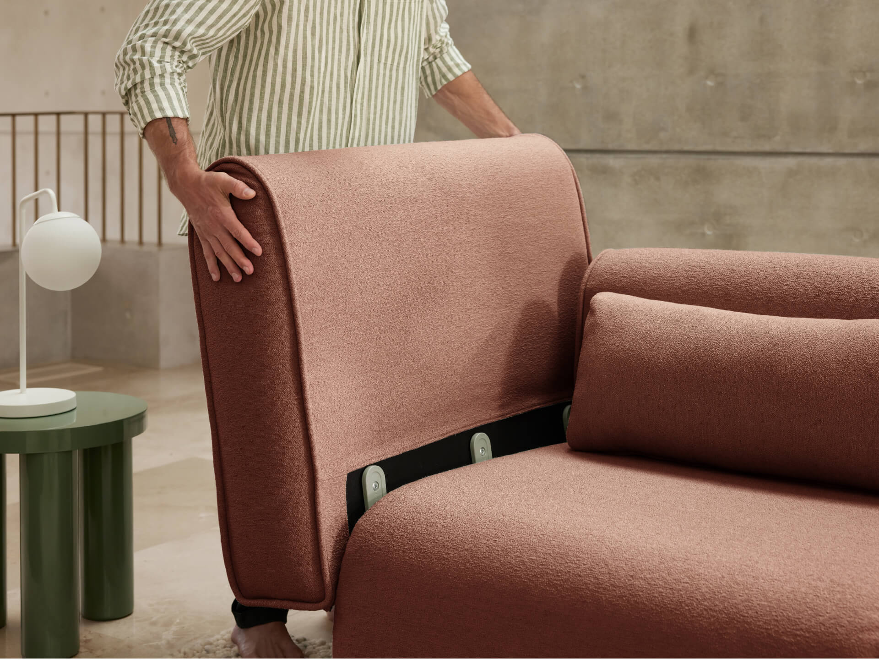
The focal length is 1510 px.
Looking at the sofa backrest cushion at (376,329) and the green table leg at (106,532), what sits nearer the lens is the sofa backrest cushion.
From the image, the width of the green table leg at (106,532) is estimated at 10 centimetres.
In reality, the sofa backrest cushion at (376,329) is 86 centimetres wide.
